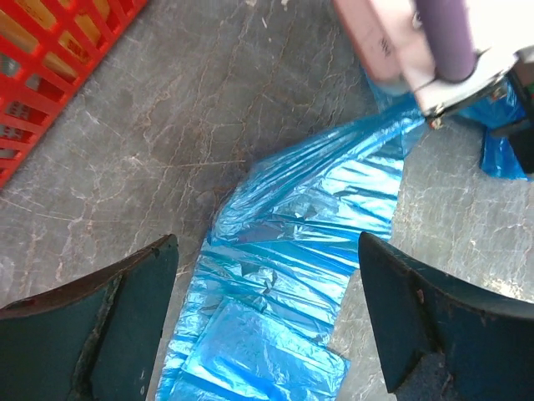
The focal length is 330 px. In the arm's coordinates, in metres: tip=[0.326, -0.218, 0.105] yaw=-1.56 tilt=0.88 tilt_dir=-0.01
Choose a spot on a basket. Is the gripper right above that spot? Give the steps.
Basket: pixel (54, 41)
Where the gripper would land: (265, 233)
Offset right in the picture: about -0.114 m
Offset up in the picture: about 0.106 m
Picture right, in the arm's axes = (cos(yaw), sin(yaw)) = (cos(-1.56), sin(-1.56)) = (0.011, -1.000)
Picture up, in the arm's axes = (-sin(yaw), cos(yaw)) = (1.000, 0.011)
Move = offset right * picture right + offset up * picture up = -0.114 * (0.011, -1.000) + 0.106 * (1.000, 0.011) = (0.105, 0.115) m
New position = tip + move = (0.326, -0.218) + (0.105, 0.115) = (0.431, -0.103) m
Length of the move = sqrt(0.105^2 + 0.115^2) = 0.156 m
Lined up (within 0.02 m)? 0.156 >= 0.02, so no
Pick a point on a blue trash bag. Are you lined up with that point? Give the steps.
Blue trash bag: pixel (279, 252)
Where the gripper would land: (265, 233)
Offset right in the picture: about 0.011 m
Offset up in the picture: about -0.016 m
Picture right, in the arm's axes = (cos(yaw), sin(yaw)) = (cos(-1.56), sin(-1.56)) = (0.011, -1.000)
Picture up, in the arm's axes = (-sin(yaw), cos(yaw)) = (1.000, 0.011)
Move = offset right * picture right + offset up * picture up = 0.011 * (0.011, -1.000) + (-0.016) * (1.000, 0.011) = (-0.016, -0.011) m
New position = tip + move = (0.326, -0.218) + (-0.016, -0.011) = (0.310, -0.229) m
Length of the move = sqrt((-0.016)^2 + (-0.011)^2) = 0.019 m
Lined up (within 0.02 m)? 0.019 < 0.02, so yes
